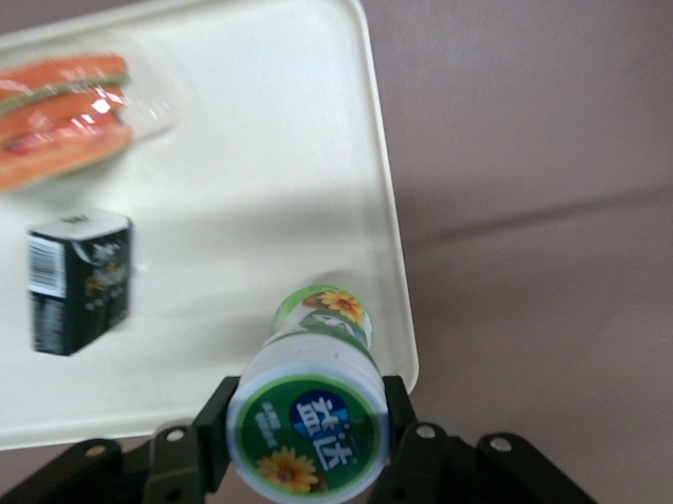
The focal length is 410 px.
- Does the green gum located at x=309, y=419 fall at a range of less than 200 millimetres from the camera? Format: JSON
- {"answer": true}
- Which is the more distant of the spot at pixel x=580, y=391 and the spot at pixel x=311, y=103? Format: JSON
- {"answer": "spot at pixel x=580, y=391"}
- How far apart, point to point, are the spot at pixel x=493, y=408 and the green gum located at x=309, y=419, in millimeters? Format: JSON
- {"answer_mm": 202}
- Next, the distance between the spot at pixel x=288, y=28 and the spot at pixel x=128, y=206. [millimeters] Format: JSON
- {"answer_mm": 146}
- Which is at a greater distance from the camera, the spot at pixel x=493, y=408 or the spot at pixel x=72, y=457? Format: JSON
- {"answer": "spot at pixel x=493, y=408"}
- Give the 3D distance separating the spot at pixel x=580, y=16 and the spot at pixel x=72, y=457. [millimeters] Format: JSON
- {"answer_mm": 282}
